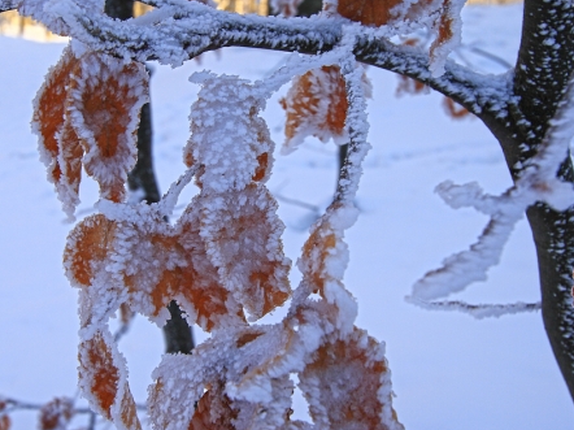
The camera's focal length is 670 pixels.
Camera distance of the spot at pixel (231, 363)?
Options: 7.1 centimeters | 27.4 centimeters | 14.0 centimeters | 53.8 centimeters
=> 27.4 centimeters
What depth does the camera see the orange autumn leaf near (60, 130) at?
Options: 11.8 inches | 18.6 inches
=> 11.8 inches
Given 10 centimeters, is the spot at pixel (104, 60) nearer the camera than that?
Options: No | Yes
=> No
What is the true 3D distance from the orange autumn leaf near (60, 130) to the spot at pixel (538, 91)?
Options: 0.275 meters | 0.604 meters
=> 0.275 meters
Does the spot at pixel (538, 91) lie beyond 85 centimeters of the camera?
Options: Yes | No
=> No
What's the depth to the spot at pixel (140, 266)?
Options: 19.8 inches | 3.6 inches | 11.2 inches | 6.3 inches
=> 11.2 inches
